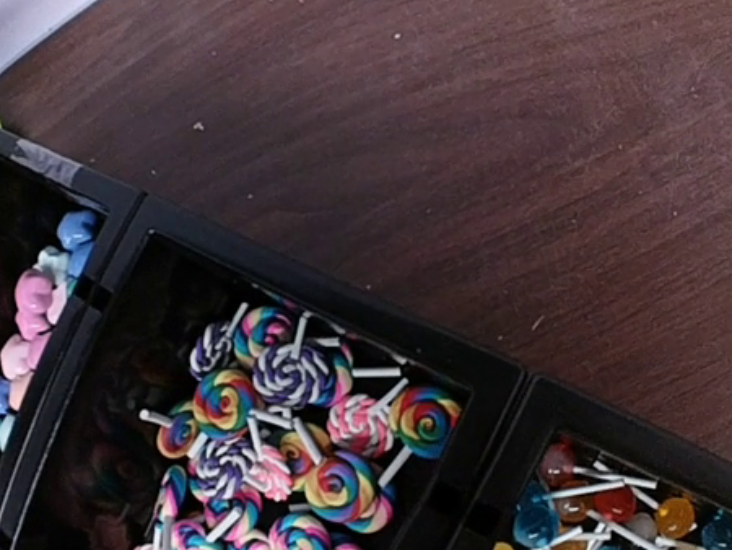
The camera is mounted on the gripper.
Report the depth value at the spot at pixel (49, 82). Tell me briefly. 31.1cm.
How much distance separates the camera from the spot at pixel (166, 36)? Answer in a sentence. The camera is 29.0cm from the spot at pixel (166, 36).
Depth-wise, the spot at pixel (300, 539) or the spot at pixel (101, 18): which comes first? Answer in a sentence. The spot at pixel (300, 539) is nearer.
Not the pixel distance, the real one: how far is the spot at pixel (77, 121) from the spot at pixel (503, 326)? Tell me briefly. approx 26.4cm
Which one's further back, the spot at pixel (77, 121) or the spot at pixel (366, 135)? Answer in a sentence. The spot at pixel (77, 121) lies farther out.
How far into the scene is the spot at pixel (503, 326), counting from the camera? Answer in a sentence. That's 19.8cm.
